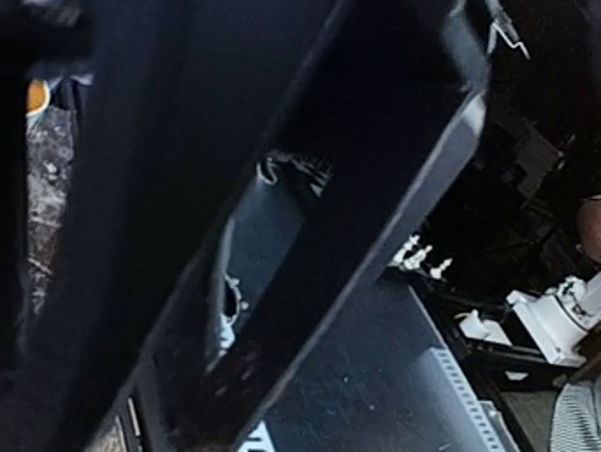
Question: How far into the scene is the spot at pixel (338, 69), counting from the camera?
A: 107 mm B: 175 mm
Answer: A: 107 mm

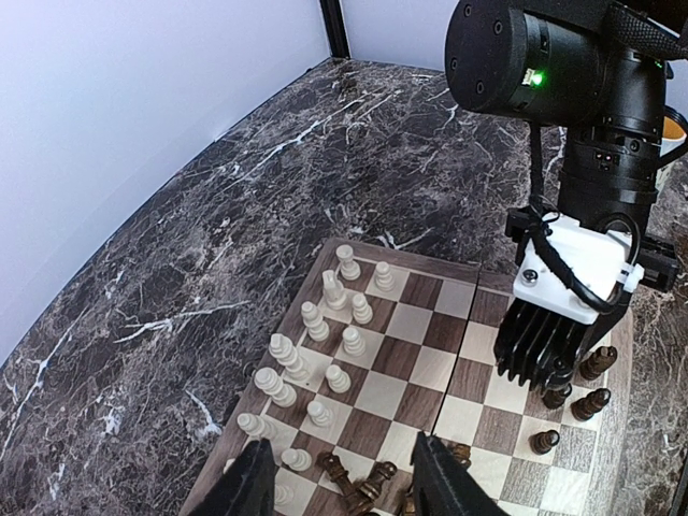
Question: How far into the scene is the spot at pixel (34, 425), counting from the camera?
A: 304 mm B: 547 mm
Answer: A: 304 mm

